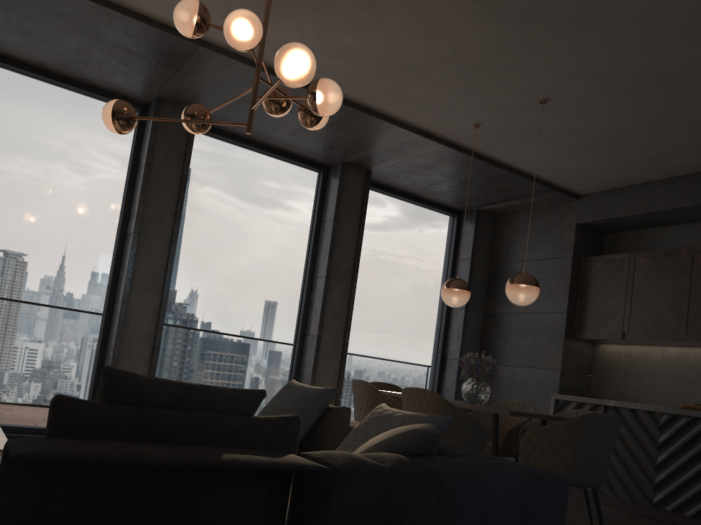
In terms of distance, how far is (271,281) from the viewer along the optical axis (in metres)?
6.37

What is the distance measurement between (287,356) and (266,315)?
477mm

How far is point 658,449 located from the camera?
5.34 metres

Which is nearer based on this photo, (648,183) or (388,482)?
(388,482)

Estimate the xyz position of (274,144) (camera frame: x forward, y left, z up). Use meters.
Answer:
(6.37, 0.75, 1.16)

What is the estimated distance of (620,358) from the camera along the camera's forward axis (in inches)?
255

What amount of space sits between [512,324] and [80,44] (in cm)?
504

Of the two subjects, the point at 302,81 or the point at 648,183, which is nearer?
the point at 302,81

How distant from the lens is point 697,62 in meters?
4.06

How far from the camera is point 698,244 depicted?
6.09 meters

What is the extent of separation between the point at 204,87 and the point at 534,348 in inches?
167

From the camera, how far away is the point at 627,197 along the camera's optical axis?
629 cm

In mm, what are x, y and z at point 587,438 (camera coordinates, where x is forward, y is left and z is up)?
(3650, -1389, -1031)

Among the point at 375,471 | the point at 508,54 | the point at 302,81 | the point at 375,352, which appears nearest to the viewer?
the point at 375,471

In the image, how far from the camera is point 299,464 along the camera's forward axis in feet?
5.97

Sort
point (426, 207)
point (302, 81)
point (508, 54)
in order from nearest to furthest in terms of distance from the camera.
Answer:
point (302, 81) → point (508, 54) → point (426, 207)

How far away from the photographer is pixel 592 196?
21.8 ft

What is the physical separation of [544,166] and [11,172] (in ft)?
15.3

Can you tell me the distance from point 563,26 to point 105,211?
3.89m

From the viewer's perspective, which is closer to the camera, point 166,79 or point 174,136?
point 166,79

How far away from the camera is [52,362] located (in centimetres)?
521

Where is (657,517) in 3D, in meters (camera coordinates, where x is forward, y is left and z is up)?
(5.22, -2.59, -2.15)

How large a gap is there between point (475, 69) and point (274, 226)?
8.86 feet
